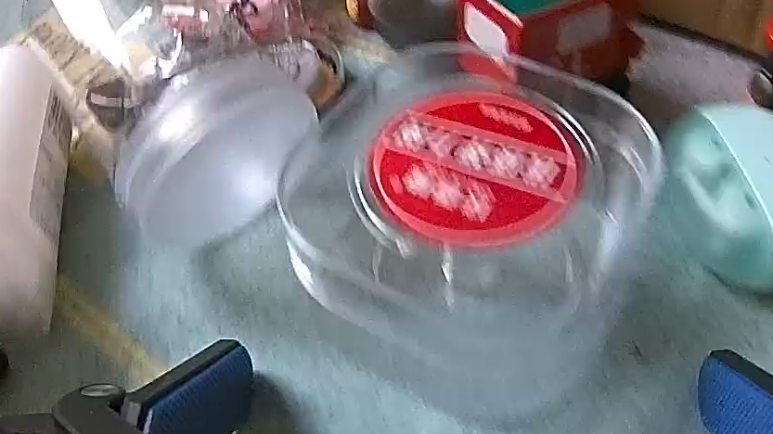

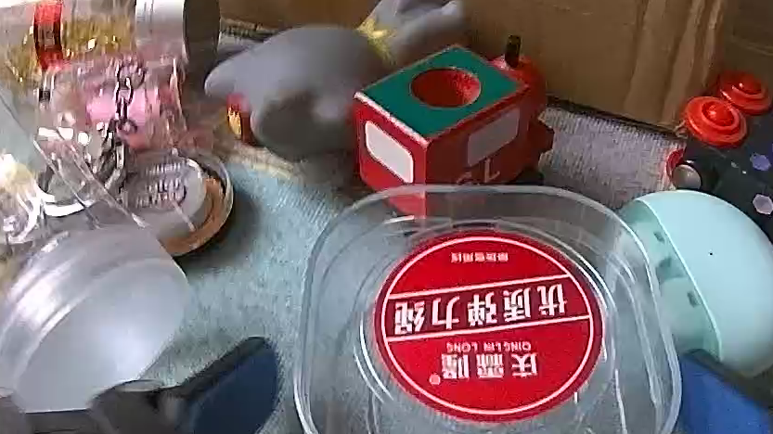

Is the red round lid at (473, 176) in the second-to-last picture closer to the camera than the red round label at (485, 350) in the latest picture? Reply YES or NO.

NO

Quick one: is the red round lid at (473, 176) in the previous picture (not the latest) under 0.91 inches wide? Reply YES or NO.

NO

